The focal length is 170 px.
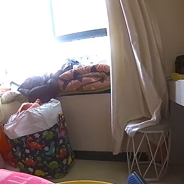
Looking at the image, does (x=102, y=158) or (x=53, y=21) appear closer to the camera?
(x=102, y=158)

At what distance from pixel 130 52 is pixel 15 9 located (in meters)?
2.288

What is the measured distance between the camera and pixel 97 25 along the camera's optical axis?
88.26 inches

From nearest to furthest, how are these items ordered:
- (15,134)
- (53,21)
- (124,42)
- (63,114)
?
(15,134) < (124,42) < (63,114) < (53,21)

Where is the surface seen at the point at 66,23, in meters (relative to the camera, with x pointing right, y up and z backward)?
(-0.330, 1.014, -2.338)

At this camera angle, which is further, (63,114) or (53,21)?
(53,21)

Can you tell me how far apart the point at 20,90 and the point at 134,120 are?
127.6 cm

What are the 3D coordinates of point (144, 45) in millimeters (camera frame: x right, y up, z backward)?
(395, 350, -1198)

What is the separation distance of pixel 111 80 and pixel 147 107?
34.6cm

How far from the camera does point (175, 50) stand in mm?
1335

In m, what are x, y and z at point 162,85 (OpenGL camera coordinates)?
(0.535, 0.066, -1.229)

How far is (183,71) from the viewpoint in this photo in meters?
1.229

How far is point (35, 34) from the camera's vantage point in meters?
2.455

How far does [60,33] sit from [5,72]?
0.992 meters

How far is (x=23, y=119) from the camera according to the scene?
1.192 m

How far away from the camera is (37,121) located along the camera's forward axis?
3.963ft

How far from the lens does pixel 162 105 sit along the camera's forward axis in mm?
1220

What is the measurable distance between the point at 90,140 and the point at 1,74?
157.4cm

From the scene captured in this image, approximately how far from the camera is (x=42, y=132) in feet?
3.949

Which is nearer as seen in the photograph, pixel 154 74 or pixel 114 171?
pixel 154 74

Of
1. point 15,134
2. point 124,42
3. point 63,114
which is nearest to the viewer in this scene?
point 15,134

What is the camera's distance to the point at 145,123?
1.124m

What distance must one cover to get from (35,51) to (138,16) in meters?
1.735
